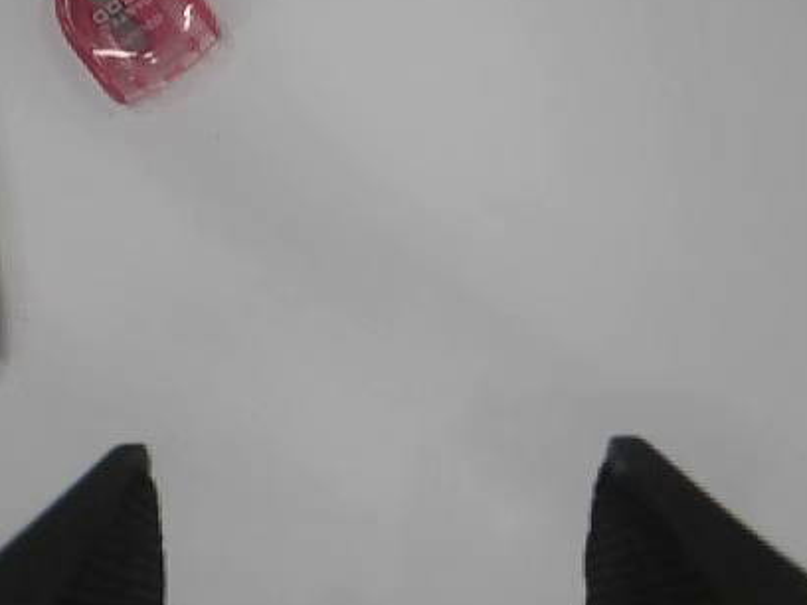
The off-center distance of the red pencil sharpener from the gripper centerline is 6.1 cm left.
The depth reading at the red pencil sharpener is 26.6 cm.
